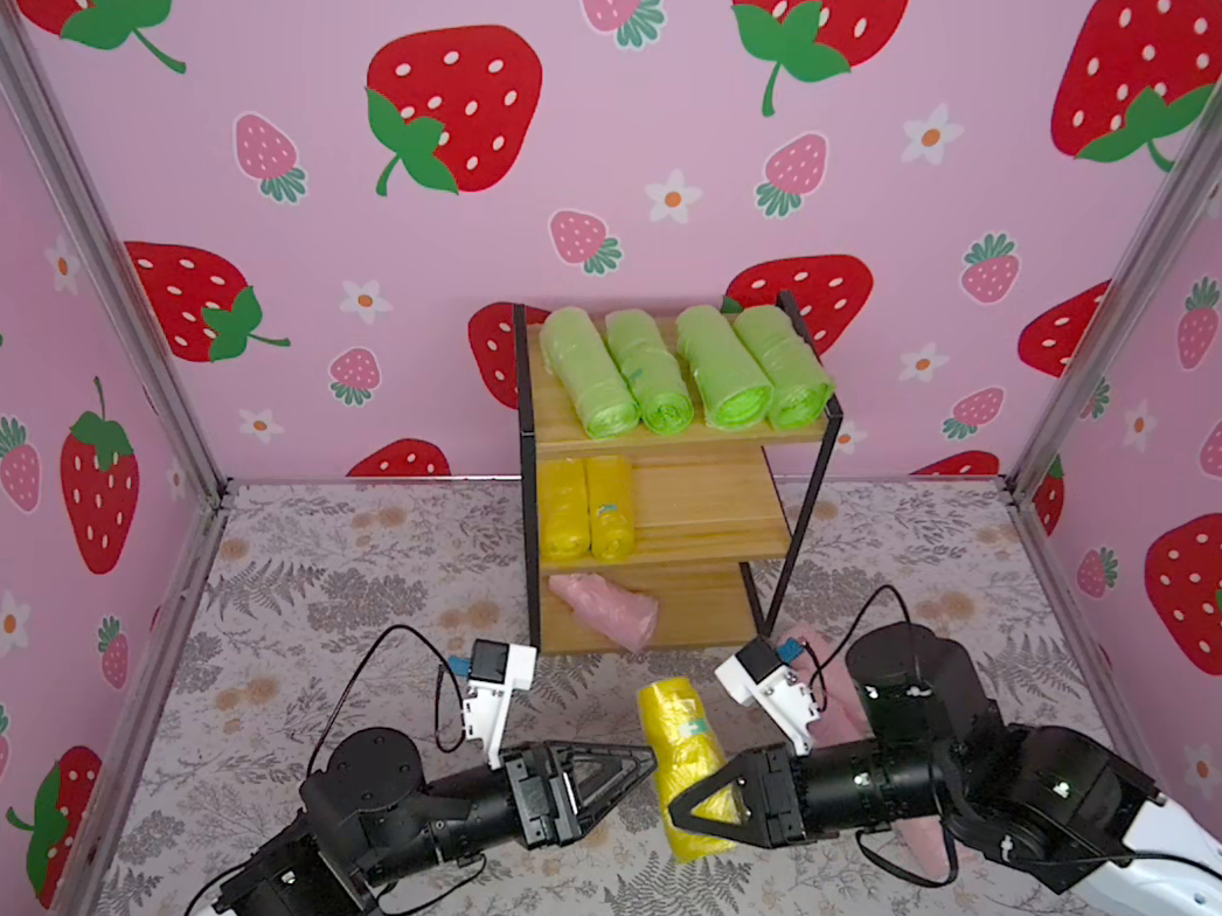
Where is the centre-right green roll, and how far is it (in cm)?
(796, 386), 77.5 cm
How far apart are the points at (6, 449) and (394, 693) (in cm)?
46.7
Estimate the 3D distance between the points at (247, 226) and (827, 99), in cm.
63.5
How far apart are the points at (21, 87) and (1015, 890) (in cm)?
126.1
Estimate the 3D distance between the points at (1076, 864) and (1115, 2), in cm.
81.2
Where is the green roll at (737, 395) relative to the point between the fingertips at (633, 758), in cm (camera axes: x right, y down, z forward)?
10.6, -29.9, 15.0
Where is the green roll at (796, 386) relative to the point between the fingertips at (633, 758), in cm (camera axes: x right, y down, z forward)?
15.8, -30.6, 14.2
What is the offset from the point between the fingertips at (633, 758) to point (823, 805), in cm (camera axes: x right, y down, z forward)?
12.2, 1.7, -6.3
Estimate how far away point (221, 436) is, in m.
1.198
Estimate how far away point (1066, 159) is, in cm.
91.1
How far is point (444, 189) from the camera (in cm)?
94.2
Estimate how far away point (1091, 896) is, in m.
0.476
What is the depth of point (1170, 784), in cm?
98.8
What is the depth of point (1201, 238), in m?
0.944
